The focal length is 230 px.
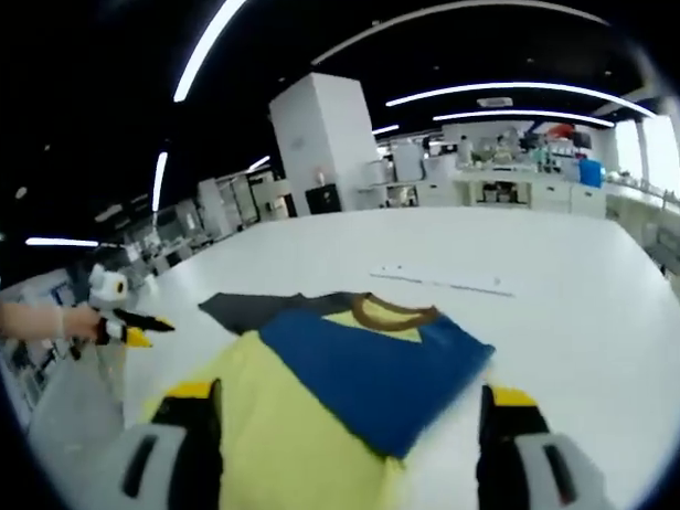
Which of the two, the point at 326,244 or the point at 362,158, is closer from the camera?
the point at 326,244

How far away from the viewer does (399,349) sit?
256mm

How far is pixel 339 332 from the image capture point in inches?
12.49

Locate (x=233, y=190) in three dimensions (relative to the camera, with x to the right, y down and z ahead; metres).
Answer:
(-2.891, -1.803, 5.678)

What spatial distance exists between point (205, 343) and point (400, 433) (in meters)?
0.389

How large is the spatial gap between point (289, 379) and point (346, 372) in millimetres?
75

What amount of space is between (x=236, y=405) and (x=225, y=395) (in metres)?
0.030

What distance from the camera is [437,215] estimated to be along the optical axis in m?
0.819

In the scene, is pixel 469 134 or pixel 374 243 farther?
pixel 469 134

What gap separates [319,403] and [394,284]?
26.8cm

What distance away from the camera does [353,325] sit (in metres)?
0.331

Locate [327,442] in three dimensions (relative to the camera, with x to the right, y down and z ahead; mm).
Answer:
(-14, 173, 164)

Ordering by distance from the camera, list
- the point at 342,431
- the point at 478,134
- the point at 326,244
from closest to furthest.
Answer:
the point at 342,431
the point at 326,244
the point at 478,134

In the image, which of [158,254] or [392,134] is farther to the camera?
[392,134]

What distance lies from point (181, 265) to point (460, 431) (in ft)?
5.445

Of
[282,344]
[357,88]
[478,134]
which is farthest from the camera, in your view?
[478,134]

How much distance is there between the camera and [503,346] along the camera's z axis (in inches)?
8.28

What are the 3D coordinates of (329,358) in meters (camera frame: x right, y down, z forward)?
(-0.014, 0.130, 0.271)

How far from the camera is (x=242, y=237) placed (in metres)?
1.502

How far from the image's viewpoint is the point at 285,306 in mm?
443

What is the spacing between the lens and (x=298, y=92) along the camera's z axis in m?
2.593

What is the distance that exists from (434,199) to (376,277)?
205.4 centimetres

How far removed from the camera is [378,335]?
29.4 cm
